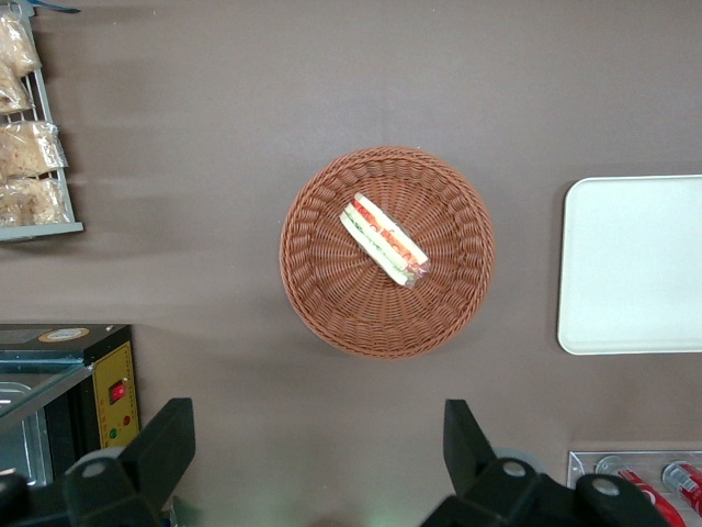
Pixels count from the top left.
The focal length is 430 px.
distance from camera to the sandwich seen at 384,240? (Unit: inches) No need to be exact. Just the number.
21
Distance from the tray seen at 631,265 to the basket seen at 319,286? (Unit: inches) No need to be exact. Just the number.
18
Distance of the sandwich seen at 384,240 relative to the spot at 640,212? (Unit: inches) No need to be exact. Just the number.
15
What depth would a depth sensor at the camera report for the basket seen at 319,286? (Unit: inches) No need to be exact. Just the number.
25
How far away from the viewer does the spot at 419,121 sit? (Unit: inches) No need to be exact. Just the number.
24
